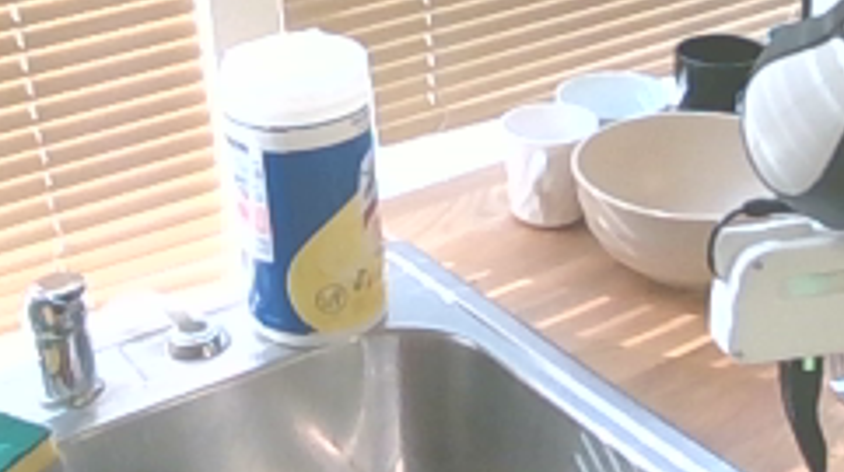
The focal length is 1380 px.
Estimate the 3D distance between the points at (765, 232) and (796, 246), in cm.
1.9
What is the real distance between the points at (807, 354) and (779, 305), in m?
0.04
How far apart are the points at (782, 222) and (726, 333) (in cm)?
7.1
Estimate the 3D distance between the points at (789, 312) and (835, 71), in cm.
22.5
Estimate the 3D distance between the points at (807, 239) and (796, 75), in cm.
17.9
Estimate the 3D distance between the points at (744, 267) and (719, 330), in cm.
4.3
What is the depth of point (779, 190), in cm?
65.0
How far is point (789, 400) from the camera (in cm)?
82.1
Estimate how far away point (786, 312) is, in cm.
78.7
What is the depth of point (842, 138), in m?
0.61
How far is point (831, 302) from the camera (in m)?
0.79
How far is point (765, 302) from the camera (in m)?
0.78
